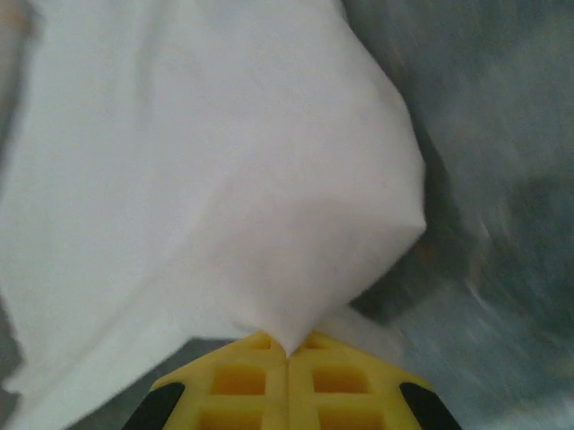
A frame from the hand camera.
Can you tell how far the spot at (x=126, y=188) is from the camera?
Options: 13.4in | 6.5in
13.4in
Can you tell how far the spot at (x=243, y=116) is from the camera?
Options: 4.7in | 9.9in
9.9in
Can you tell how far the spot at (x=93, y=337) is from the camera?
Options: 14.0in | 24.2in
14.0in
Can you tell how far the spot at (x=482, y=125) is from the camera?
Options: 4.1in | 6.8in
6.8in
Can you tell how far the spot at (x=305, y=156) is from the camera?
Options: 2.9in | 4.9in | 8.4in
8.4in
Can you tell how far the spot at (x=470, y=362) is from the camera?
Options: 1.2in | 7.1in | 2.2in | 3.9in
7.1in
